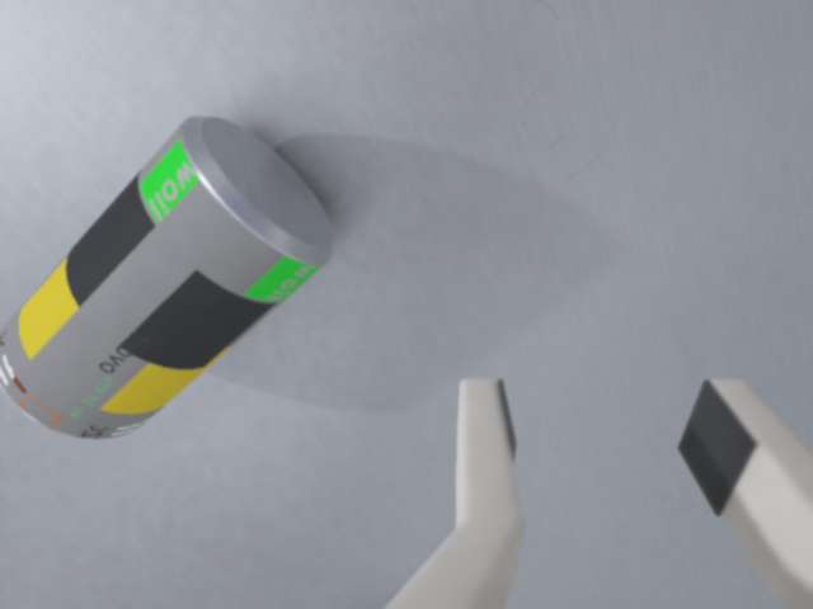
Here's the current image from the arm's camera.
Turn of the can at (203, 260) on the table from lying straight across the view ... 41 degrees
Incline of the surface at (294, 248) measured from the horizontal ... 55 degrees
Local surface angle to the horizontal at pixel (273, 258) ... 29 degrees
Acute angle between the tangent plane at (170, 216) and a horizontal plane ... 23 degrees
